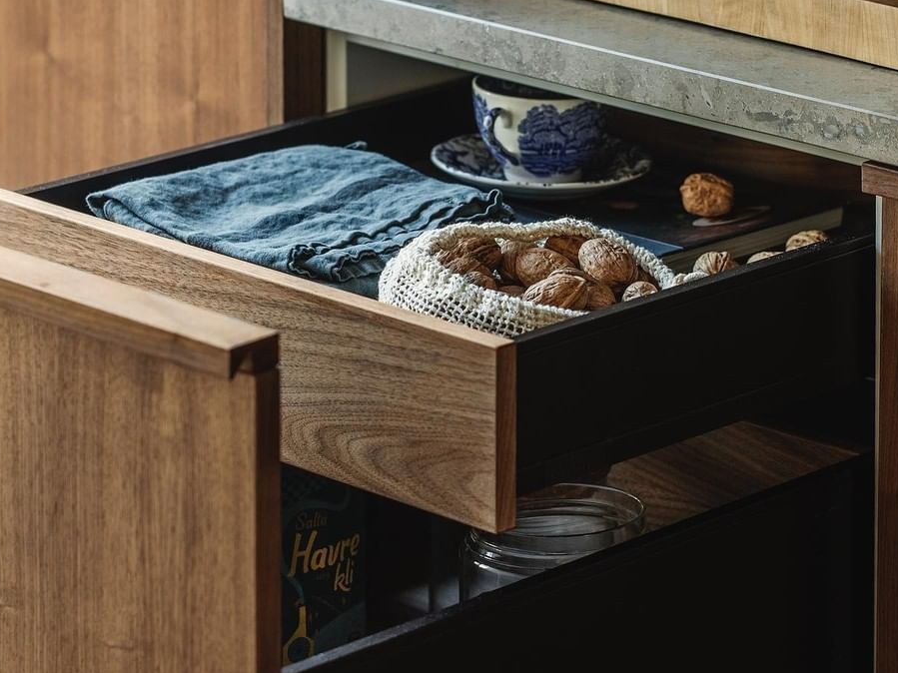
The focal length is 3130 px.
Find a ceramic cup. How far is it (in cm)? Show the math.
Position in the image: (537, 130)
Edges: (474, 105), (597, 155)
Apparent size = √((597 - 474)² + (155 - 105)²) = 133 px
True size ≈ 9.0 cm
Distance = focal length × true size / apparent size = 3130 × 9.0 / 133 = 211.8 cm
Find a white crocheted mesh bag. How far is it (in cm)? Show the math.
Position in the image: (491, 306)
Edges: (379, 287), (702, 277)
Apparent size = √((702 - 379)² + (287 - 277)²) = 323 px
True size ≈ 18.8 cm
Distance = focal length × true size / apparent size = 3130 × 18.8 / 323 = 182.2 cm
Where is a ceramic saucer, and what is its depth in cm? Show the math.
Position in the image: (491, 174)
Edges: (430, 159), (645, 172)
Apparent size = √((645 - 430)² + (172 - 159)²) = 215 px
True size ≈ 15.0 cm
Distance = focal length × true size / apparent size = 3130 × 15.0 / 215 = 218.4 cm
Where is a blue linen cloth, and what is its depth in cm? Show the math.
Position in the image: (300, 209)
Edges: (90, 206), (510, 212)
Apparent size = √((510 - 90)² + (212 - 206)²) = 420 px
True size ≈ 26.4 cm
Distance = focal length × true size / apparent size = 3130 × 26.4 / 420 = 196.7 cm
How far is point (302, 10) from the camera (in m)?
2.20
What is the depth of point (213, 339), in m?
1.61
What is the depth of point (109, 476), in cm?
168.2
